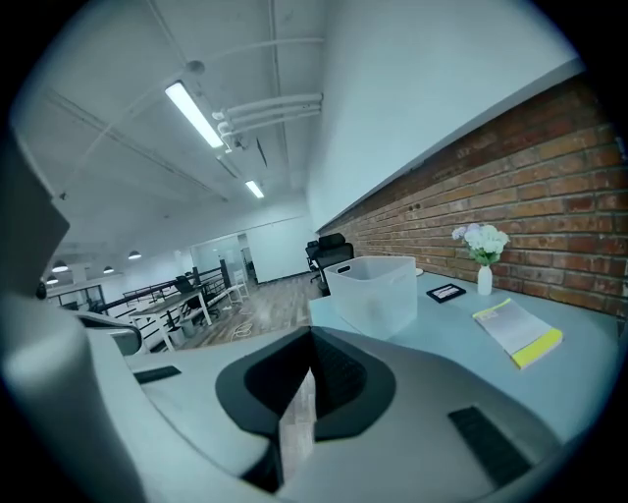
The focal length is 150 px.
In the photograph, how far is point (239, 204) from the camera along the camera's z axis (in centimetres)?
462.6

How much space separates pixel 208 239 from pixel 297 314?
4159 millimetres

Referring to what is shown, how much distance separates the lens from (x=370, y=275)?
733 mm

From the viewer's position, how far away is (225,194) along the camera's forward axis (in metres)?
3.841

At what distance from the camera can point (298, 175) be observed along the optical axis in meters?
3.885

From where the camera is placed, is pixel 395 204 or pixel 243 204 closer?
pixel 395 204

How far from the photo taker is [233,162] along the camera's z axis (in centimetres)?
239.9

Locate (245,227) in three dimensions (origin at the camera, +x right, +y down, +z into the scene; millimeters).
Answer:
(-2255, -756, 4676)

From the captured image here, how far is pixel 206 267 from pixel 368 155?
5.514 meters

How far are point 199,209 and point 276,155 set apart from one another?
11.869ft

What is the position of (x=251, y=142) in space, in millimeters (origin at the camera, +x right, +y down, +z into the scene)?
(-1028, -1792, 2056)

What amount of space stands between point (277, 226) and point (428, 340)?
4.864m

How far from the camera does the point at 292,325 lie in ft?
6.502

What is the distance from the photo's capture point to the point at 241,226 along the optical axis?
4649 mm

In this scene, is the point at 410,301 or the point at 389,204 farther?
the point at 389,204

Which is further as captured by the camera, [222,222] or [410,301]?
[222,222]

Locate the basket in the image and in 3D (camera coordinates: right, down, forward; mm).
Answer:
(374,293), at (175, 124, 397)

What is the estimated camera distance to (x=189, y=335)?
2.026 metres
